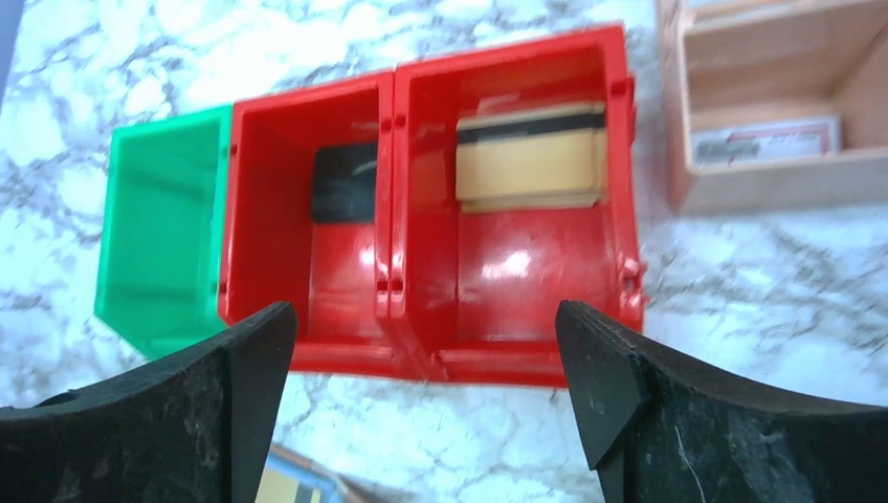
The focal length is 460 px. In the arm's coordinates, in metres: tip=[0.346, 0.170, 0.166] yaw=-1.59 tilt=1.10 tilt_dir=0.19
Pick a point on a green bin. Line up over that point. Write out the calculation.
Green bin: pixel (168, 165)
Going straight down, the gripper lands at: (525, 323)
Gap right in the image ≈ -0.273 m
Gap up in the image ≈ 0.129 m
Image right, in the arm's axes = (cos(yaw), sin(yaw)) = (cos(-1.59), sin(-1.59)) = (-0.019, -1.000)
Image up, in the arm's axes = (-sin(yaw), cos(yaw)) = (1.000, -0.019)
Move = gap right · image right + gap up · image up = -0.273 · (-0.019, -1.000) + 0.129 · (1.000, -0.019) = (0.134, 0.271) m
Target = tip + move = (0.346, 0.170) + (0.134, 0.271) = (0.480, 0.441) m
Length of the move = √(0.134² + 0.271²) = 0.302 m
Already lined up (within 0.02 m)? 0.302 ≥ 0.02, so no
